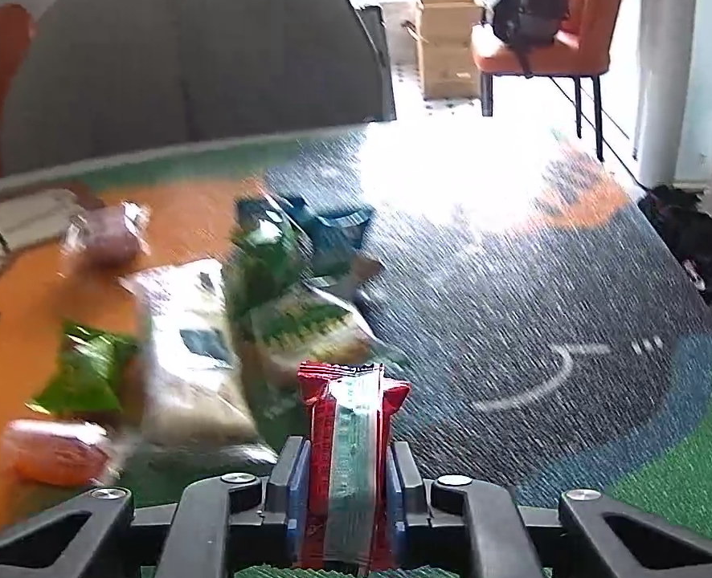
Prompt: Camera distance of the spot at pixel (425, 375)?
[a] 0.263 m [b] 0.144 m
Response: a

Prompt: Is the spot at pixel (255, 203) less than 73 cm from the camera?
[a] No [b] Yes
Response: b

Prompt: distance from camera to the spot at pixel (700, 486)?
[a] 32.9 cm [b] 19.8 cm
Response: b

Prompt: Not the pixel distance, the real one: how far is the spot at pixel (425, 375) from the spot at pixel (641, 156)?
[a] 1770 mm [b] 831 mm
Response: a

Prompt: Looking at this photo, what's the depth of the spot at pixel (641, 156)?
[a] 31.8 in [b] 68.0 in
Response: b

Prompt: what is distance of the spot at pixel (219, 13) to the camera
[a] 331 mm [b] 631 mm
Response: b

